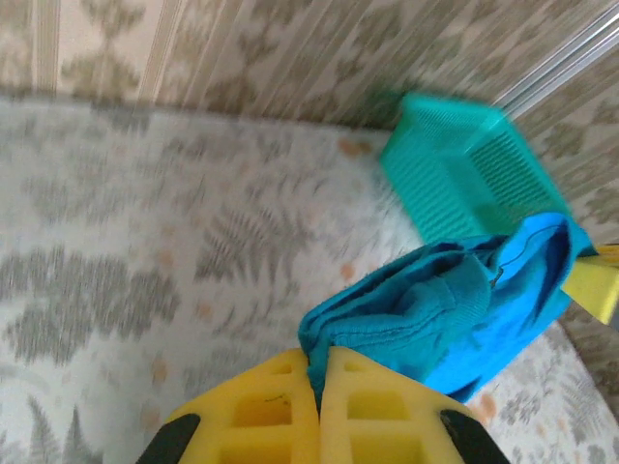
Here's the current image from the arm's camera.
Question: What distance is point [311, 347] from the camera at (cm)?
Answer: 9 cm.

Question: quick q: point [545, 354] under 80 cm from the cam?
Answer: Yes.

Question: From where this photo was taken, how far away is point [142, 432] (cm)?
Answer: 27 cm.

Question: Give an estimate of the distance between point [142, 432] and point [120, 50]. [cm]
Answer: 33 cm.

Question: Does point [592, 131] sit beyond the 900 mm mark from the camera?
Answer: No.

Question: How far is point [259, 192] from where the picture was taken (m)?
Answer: 0.44 m.

